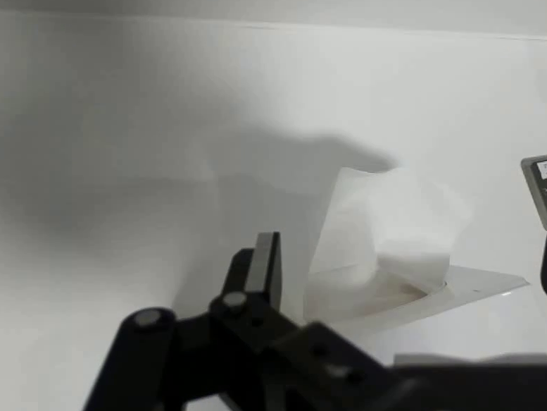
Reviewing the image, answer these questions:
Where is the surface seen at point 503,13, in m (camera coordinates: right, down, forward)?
(0.264, -0.220, 0.526)

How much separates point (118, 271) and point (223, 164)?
0.378 feet

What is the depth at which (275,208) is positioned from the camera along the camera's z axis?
15.98 inches

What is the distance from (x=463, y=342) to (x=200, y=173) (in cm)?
22.9

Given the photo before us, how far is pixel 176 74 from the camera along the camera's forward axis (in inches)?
16.00

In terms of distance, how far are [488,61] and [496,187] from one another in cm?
16.3

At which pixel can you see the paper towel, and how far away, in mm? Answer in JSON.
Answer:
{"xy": [393, 232], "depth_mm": 342}

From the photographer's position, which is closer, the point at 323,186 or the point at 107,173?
the point at 107,173

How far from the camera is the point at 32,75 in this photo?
366 millimetres

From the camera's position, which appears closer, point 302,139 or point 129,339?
point 129,339

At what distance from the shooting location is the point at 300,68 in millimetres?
453

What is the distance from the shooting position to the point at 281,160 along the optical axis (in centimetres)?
42.0

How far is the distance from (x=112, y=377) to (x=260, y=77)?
0.373 m

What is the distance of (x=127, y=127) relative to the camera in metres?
0.380

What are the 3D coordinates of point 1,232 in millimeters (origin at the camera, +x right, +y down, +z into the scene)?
(-178, 17, 333)

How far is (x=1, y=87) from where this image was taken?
0.357 metres

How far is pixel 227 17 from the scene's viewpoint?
43.1 centimetres

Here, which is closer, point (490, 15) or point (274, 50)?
point (274, 50)
